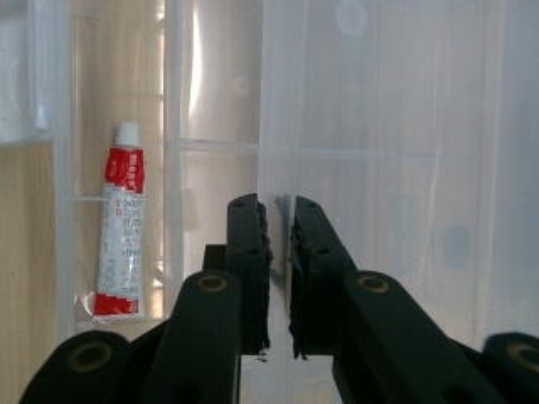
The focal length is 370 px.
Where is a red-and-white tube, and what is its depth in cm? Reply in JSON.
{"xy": [120, 234], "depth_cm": 24.3}
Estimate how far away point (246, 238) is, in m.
0.085
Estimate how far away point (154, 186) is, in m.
0.265
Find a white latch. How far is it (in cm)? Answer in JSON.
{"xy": [10, 79], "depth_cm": 17.9}
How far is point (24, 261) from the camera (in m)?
0.235
